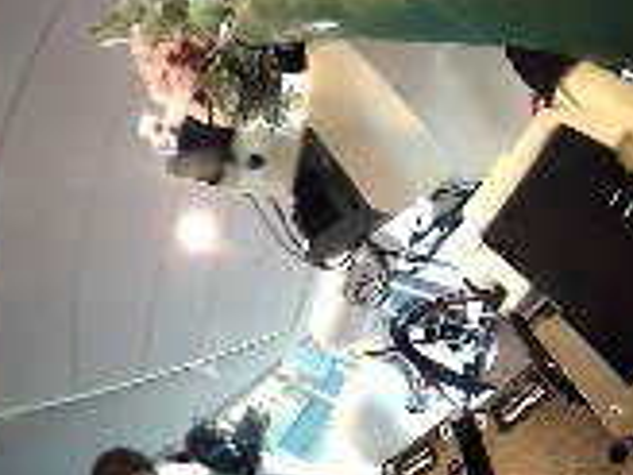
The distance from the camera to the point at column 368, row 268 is 0.35 m.
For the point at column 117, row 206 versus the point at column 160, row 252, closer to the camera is the point at column 117, row 206.
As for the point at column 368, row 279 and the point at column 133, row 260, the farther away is the point at column 133, row 260.
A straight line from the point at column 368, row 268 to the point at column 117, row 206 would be 1.67 m long.
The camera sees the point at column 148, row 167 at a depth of 1.59 m.
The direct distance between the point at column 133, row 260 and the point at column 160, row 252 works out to 0.19 m.
